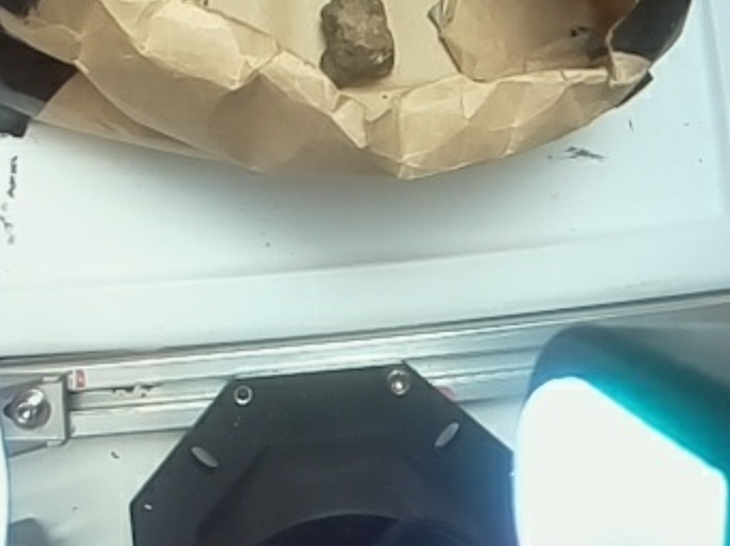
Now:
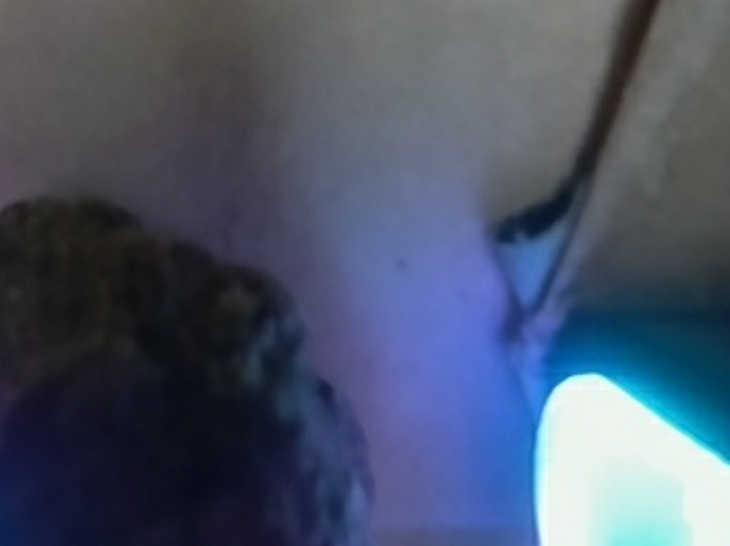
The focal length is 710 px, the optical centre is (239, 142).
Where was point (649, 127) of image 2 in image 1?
out of view
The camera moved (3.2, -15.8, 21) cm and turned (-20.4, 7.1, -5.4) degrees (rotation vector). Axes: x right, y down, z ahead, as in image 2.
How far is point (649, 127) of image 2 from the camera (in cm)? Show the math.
Match in image 1: out of view, so can't triangulate
Depth by eye ≈ 5.5 cm
